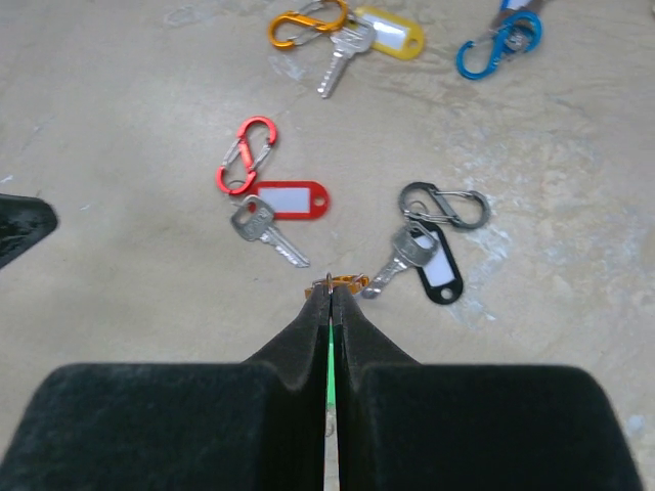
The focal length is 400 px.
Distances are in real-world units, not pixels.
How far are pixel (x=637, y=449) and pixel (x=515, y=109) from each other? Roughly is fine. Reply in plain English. The Euclidean distance from pixel (x=637, y=449) to pixel (x=515, y=109) measures 20 cm.
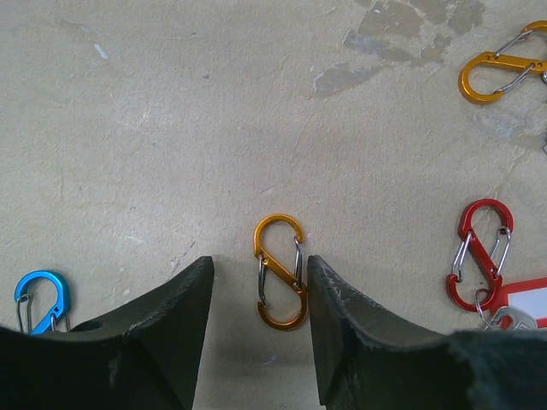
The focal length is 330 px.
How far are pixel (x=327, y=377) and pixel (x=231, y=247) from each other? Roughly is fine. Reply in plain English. The Euclidean distance from pixel (x=327, y=377) to pixel (x=231, y=247) measures 8 cm.
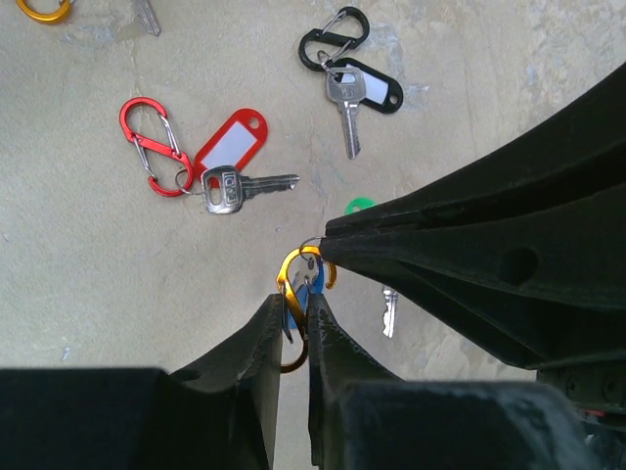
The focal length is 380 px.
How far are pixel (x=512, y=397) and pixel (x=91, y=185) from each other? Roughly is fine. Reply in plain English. The Euclidean distance from pixel (x=512, y=397) to pixel (x=91, y=185) measures 20 cm.
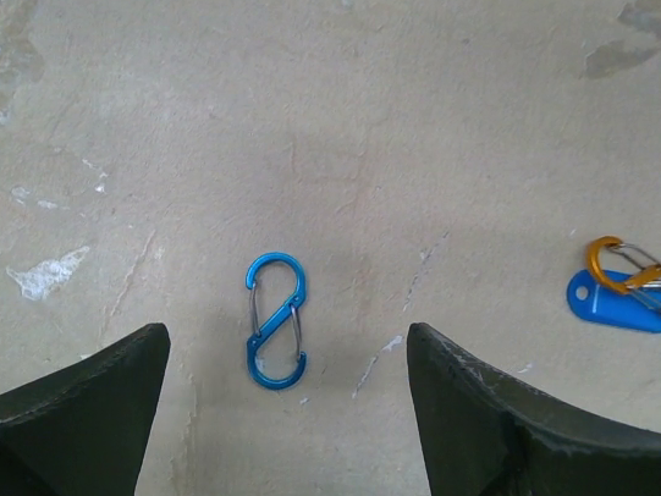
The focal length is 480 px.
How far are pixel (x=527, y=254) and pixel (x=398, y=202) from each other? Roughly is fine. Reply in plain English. The Euclidean distance from pixel (x=527, y=254) to pixel (x=398, y=202) measures 6 cm.
